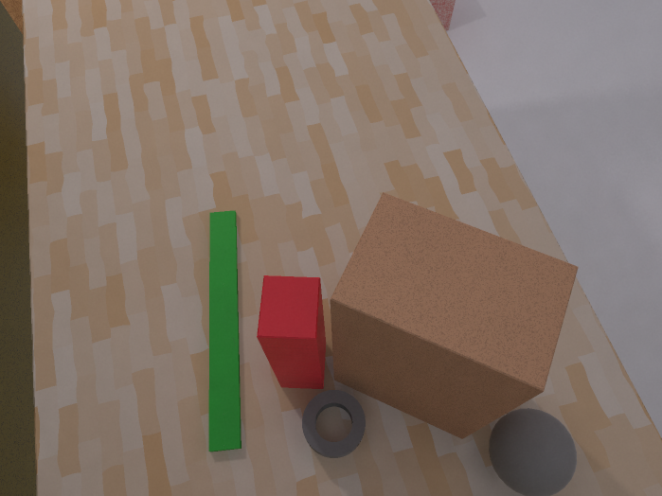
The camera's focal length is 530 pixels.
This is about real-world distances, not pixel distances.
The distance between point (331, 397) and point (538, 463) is 17.2 cm.
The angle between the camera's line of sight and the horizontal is 64 deg.
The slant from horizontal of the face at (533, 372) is 0 deg.
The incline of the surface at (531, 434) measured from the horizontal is 22 deg.
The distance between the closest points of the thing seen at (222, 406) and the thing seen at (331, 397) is 5.5 cm.
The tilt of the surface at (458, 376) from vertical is 0 deg.
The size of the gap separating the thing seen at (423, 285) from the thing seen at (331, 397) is 0.9 cm.
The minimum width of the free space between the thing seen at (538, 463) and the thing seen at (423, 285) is 1.6 cm.
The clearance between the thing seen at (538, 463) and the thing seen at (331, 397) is 10.2 cm.
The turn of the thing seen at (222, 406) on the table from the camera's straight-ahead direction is 4 deg.
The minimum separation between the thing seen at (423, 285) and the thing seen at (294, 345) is 0.9 cm.
